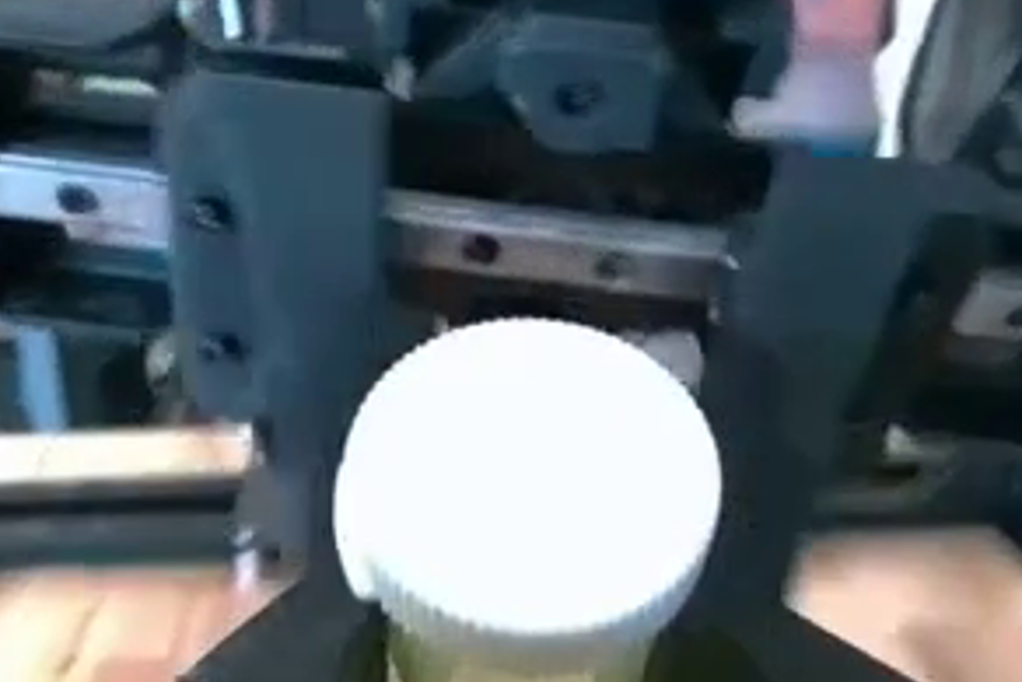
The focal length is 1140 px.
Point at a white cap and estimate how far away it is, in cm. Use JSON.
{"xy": [533, 470], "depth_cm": 8.7}
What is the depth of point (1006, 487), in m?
0.620
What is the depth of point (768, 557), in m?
0.133
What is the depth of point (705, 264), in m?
0.146
